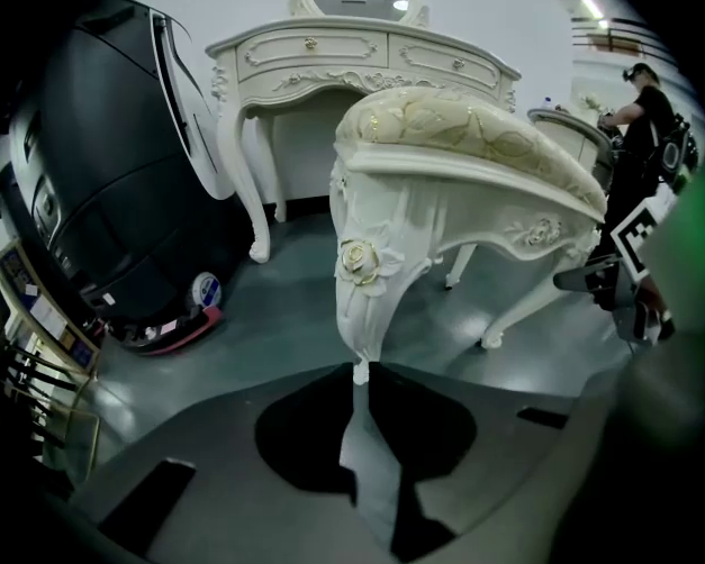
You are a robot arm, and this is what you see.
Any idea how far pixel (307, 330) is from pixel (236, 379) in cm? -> 22
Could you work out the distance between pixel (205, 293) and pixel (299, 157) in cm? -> 79
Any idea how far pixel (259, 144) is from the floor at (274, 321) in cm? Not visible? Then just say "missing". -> 80
